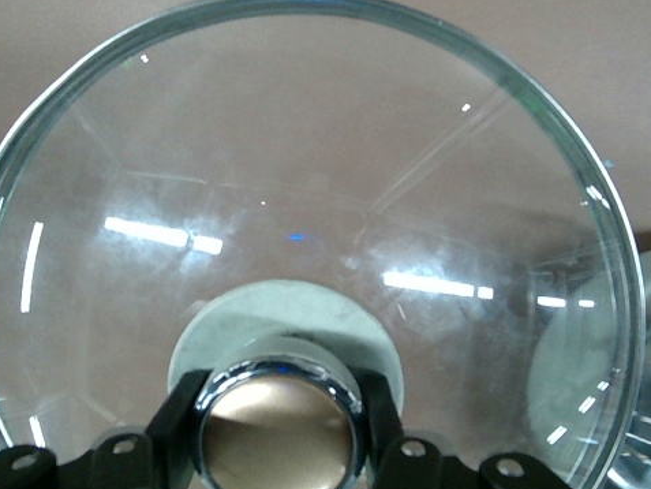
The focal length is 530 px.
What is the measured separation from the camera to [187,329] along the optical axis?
150 mm

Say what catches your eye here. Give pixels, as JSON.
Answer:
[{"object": "lid", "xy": [284, 186]}]

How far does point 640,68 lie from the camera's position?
0.393m

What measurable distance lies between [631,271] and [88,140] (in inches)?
7.73

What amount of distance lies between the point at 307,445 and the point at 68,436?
5.19 inches

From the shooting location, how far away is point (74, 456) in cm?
22.2

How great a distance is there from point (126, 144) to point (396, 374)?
0.125 meters

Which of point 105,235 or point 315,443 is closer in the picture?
point 315,443

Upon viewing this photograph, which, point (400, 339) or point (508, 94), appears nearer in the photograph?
point (508, 94)

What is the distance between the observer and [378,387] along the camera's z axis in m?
0.150

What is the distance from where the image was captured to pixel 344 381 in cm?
12.9

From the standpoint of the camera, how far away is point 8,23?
42.7 cm

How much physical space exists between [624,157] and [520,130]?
0.164 m

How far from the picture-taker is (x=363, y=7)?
16.9cm

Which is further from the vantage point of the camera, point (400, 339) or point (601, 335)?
point (400, 339)

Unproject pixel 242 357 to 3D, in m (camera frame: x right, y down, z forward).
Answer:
(-0.020, 0.027, 0.130)

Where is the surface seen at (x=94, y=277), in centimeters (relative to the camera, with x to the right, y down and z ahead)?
(-9.0, 1.3, 20.6)

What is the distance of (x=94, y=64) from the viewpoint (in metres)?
0.168
